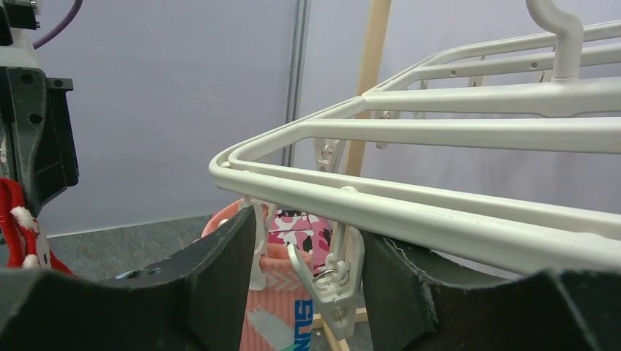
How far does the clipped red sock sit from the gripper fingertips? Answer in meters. 0.168 metres
